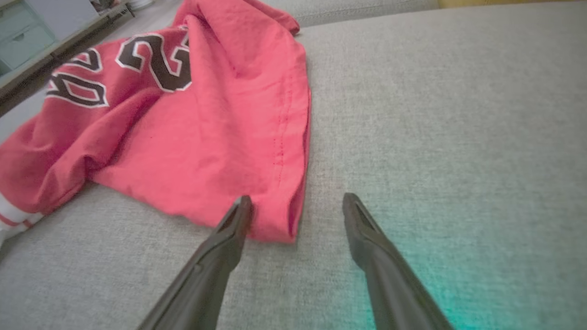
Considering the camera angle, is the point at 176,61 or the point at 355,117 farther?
the point at 176,61

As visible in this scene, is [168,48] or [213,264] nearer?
[213,264]

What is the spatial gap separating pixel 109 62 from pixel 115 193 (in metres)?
0.11

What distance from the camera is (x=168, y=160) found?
0.14 metres

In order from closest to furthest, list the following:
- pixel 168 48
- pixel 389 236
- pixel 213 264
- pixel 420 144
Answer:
pixel 213 264 < pixel 389 236 < pixel 420 144 < pixel 168 48

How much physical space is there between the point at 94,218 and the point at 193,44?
0.492 ft

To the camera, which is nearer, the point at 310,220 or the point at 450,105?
the point at 310,220

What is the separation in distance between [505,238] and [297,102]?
0.420 feet

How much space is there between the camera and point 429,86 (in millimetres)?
143

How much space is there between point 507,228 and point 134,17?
340.4cm

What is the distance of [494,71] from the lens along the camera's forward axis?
0.465 ft

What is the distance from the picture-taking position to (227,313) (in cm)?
9.2

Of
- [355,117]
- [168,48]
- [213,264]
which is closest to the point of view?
[213,264]

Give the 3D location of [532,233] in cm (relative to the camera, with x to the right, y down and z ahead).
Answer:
(9.4, 2.0, 8.5)

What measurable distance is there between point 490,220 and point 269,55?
18.3 cm

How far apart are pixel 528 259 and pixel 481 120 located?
0.246ft

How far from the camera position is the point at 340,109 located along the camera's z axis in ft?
0.47

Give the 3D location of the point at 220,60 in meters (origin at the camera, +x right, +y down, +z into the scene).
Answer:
(-0.062, -0.105, 0.190)

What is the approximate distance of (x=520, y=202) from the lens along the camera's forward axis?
0.303 ft

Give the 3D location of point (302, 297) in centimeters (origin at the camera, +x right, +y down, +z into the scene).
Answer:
(0.4, 4.6, 9.0)

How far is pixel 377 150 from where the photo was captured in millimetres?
120

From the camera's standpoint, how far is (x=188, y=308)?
2.30 inches

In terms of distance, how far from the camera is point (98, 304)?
4.20 inches
